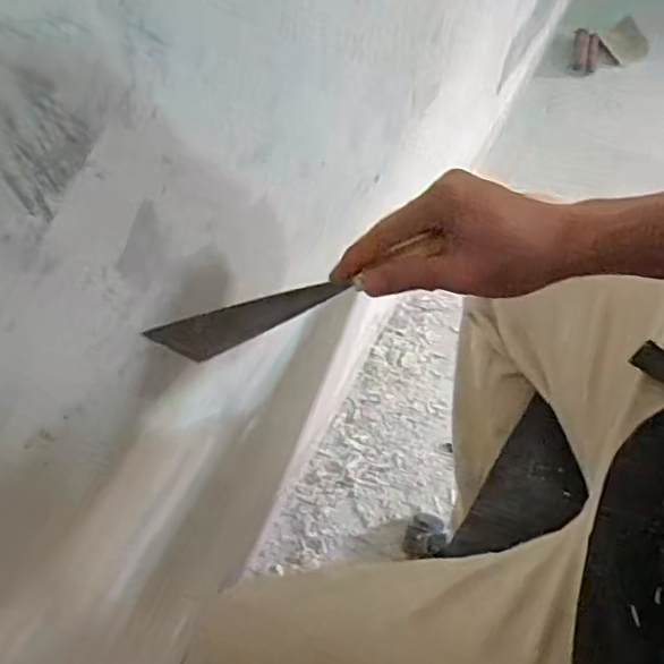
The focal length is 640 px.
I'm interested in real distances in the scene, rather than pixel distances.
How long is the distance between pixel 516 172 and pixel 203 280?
1000mm

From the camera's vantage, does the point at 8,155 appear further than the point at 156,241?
No

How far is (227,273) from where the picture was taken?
429mm

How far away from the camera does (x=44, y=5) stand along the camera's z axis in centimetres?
22.3

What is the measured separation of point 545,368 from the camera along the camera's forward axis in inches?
24.20

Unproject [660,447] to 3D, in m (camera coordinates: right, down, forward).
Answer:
(0.204, 0.071, 0.398)

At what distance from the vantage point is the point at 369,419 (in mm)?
1067

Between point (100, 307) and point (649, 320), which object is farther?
point (649, 320)

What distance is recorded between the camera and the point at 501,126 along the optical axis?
1195 millimetres

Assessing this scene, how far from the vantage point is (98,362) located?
344mm

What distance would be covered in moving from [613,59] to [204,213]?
125.0 cm

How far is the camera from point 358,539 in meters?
0.992

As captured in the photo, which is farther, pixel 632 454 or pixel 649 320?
pixel 649 320

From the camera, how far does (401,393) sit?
108.3 cm

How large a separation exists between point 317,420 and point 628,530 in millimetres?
711

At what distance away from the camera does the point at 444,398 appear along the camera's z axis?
1.072 meters

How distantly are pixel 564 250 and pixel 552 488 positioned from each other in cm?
28.6

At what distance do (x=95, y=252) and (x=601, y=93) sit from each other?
4.163 ft

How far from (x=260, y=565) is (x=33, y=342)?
2.540ft

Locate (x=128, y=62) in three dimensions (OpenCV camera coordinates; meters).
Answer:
(-0.084, -0.111, 0.264)

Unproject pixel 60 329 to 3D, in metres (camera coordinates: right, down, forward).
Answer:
(-0.127, -0.001, 0.300)

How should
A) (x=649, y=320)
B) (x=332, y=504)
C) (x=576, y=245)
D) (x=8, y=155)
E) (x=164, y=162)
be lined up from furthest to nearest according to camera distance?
(x=332, y=504) → (x=649, y=320) → (x=576, y=245) → (x=164, y=162) → (x=8, y=155)

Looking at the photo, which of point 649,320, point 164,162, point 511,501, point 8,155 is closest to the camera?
point 8,155
